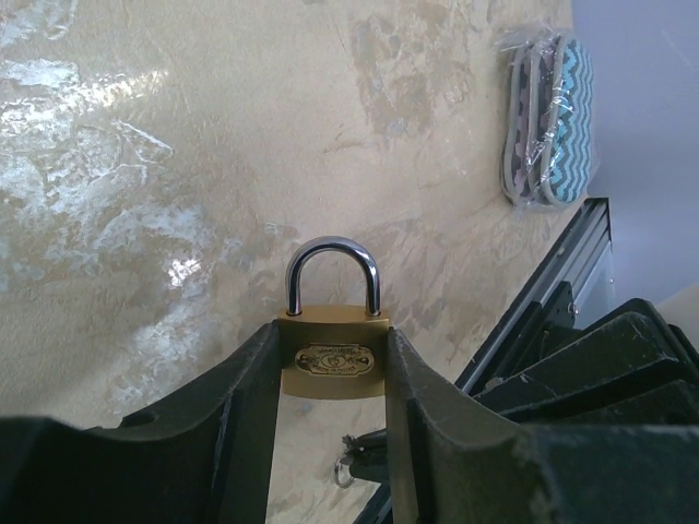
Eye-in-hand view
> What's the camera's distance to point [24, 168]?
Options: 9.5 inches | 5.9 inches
5.9 inches
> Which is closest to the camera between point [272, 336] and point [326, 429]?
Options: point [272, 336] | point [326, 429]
point [272, 336]
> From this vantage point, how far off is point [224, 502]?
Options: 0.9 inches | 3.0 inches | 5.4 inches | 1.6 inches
3.0 inches
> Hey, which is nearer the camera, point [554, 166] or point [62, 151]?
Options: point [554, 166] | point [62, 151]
point [62, 151]
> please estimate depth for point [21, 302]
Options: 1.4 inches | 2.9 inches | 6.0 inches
6.0 inches
